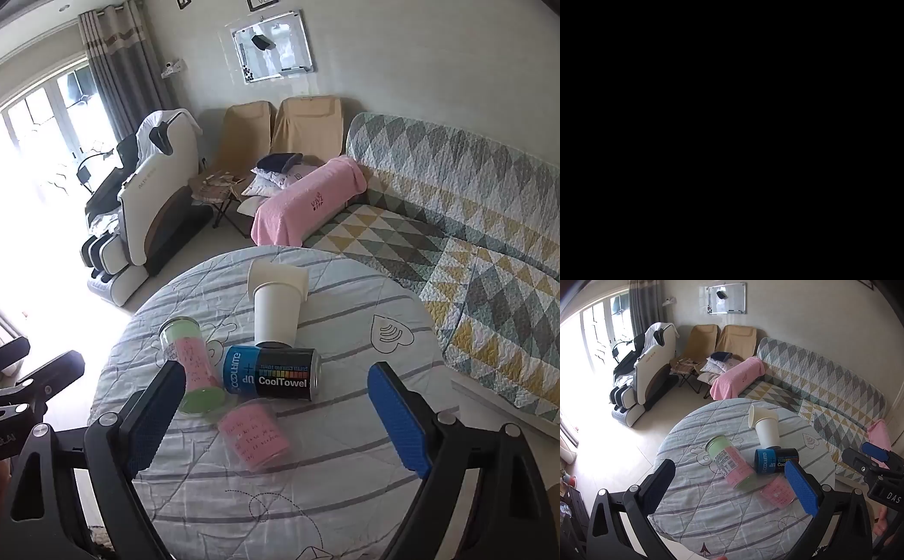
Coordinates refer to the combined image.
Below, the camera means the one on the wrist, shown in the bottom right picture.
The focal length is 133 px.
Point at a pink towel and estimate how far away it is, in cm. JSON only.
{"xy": [736, 377], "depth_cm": 97.9}
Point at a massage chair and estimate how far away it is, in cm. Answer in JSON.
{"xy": [650, 374], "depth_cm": 133.0}
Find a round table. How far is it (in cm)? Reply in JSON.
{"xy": [710, 523], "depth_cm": 23.4}
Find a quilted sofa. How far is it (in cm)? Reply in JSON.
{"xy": [828, 383], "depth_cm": 94.0}
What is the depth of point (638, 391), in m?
1.24
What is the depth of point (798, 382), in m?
1.12
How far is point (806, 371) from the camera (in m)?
1.03
